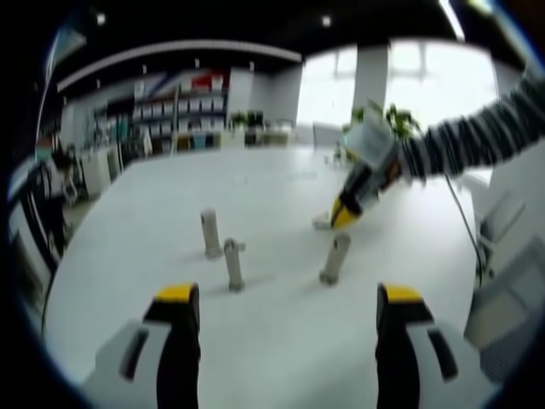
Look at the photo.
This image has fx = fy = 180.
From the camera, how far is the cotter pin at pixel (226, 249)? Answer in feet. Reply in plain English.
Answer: 0.5 feet or so.
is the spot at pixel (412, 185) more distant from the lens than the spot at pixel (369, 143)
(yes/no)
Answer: Yes.
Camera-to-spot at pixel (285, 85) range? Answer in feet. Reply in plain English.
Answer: 14.1 feet or so.
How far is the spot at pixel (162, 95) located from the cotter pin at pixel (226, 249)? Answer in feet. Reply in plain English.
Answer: The distance is about 18.2 feet.
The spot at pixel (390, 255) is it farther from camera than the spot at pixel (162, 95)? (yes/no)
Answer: No.
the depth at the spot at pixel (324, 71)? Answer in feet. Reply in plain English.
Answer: Its depth is about 10.0 feet.
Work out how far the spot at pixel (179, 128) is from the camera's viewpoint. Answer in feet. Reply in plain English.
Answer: Roughly 13.0 feet.
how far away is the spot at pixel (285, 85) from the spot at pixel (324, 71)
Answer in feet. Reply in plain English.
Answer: Somewhere around 5.2 feet.
